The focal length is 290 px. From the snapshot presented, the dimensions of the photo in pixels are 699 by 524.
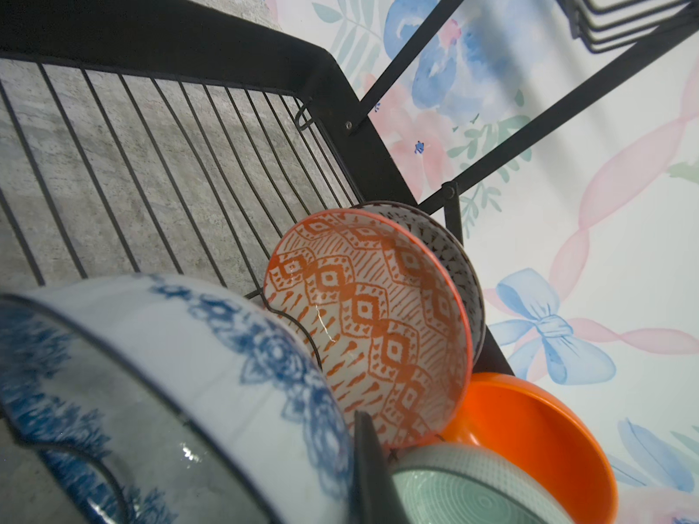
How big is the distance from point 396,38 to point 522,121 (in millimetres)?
151

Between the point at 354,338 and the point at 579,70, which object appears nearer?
the point at 354,338

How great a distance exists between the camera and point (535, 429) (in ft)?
0.619

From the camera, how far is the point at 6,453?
4.11 inches

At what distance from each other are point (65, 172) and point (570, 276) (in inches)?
16.26

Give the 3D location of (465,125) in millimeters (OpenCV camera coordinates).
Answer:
(119, -132, 308)

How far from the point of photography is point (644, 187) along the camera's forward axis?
0.258 metres

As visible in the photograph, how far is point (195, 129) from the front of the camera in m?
0.215

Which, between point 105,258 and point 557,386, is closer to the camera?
point 105,258

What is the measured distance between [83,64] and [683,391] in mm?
550

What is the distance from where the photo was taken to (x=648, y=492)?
1.127 ft

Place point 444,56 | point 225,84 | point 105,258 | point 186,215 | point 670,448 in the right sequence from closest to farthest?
point 105,258 < point 186,215 < point 225,84 < point 444,56 < point 670,448

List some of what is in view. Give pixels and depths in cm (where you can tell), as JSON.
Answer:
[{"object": "blue-white floral bowl", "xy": [214, 354]}, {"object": "plain orange bowl", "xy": [541, 436], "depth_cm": 18.8}]

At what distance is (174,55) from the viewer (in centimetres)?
19.7

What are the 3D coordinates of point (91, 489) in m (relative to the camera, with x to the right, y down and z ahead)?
(-0.094, 0.078, 0.103)

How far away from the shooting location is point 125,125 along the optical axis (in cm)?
18.2

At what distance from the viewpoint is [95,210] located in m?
0.154

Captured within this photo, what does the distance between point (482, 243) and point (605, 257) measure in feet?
0.351
